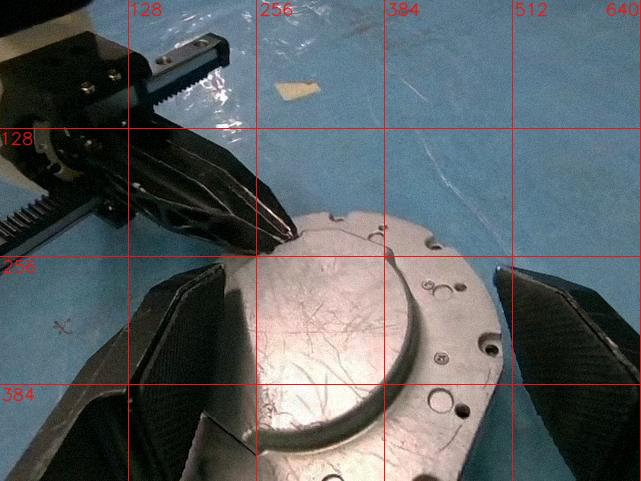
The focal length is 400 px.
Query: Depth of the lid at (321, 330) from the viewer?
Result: 95 millimetres
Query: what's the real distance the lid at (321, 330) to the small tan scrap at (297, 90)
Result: 206 millimetres
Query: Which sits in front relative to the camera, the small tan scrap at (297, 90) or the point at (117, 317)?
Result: The point at (117, 317)
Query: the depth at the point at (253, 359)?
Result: 91 millimetres
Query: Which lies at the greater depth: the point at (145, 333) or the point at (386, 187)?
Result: The point at (386, 187)
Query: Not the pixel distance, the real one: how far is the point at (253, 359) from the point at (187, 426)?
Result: 20 millimetres
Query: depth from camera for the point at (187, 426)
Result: 76 millimetres
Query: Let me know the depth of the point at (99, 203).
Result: 135 millimetres
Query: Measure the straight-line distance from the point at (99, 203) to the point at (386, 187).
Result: 119 millimetres
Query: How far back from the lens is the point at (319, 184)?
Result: 195 millimetres
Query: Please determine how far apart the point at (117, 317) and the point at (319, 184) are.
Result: 107 millimetres
